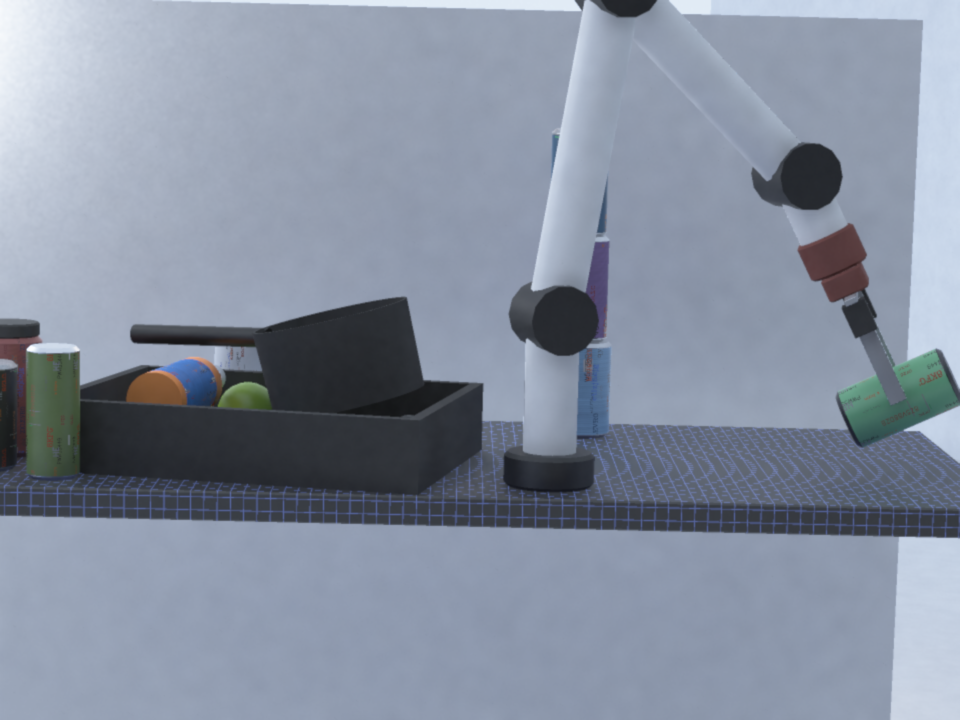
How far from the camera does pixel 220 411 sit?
8.024 feet

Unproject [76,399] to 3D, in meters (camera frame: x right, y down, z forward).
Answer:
(-0.406, 0.040, 2.442)

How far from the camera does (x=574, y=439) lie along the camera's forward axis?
2471 millimetres

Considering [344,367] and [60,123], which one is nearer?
[344,367]

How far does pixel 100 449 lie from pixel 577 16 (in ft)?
2.994

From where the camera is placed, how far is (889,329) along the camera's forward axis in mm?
3080

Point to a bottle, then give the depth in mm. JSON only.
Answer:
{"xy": [180, 384], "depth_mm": 2495}

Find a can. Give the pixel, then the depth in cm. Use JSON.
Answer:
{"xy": [53, 411], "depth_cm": 242.6}

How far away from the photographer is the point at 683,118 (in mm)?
3045

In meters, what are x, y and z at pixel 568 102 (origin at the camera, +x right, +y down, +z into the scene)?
(0.089, -0.259, 2.439)

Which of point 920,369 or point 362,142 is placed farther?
point 362,142

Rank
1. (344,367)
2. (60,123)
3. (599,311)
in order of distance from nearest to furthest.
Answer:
(344,367) < (599,311) < (60,123)

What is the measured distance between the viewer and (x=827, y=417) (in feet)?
10.147

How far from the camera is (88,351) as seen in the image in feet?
10.093

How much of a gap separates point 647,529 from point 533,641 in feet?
2.450

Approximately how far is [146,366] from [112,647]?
1.704 feet

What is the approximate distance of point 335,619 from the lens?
312.1 cm

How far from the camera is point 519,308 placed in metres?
2.463

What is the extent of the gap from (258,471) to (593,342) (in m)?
0.520
